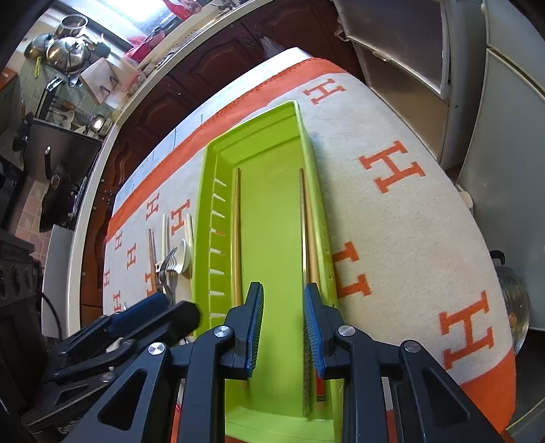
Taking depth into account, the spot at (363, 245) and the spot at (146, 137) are 115.2 centimetres apart.
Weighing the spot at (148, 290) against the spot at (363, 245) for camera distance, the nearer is the spot at (363, 245).
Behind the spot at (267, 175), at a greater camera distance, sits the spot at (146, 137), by 69.9 centimetres.
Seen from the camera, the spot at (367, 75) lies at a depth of 81.0 centimetres.
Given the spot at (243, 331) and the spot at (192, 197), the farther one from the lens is the spot at (192, 197).
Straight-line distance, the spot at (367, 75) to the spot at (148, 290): 115.6 centimetres.
